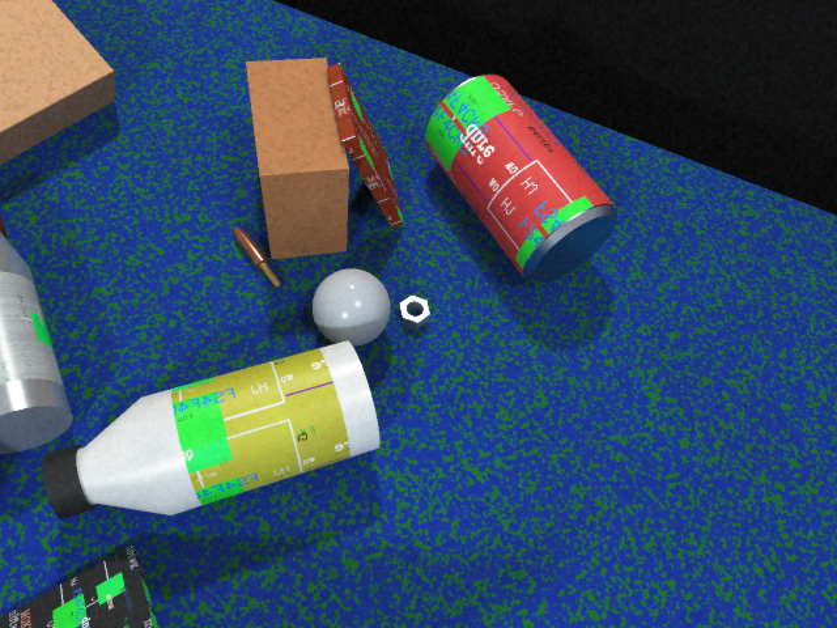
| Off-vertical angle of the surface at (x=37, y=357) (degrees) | 37 |
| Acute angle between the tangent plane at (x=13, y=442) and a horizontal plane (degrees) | 90 |
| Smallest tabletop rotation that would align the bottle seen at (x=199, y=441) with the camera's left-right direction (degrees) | 21 |
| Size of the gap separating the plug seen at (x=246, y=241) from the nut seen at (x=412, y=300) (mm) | 71 |
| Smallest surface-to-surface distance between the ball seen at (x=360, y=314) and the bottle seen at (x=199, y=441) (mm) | 7 |
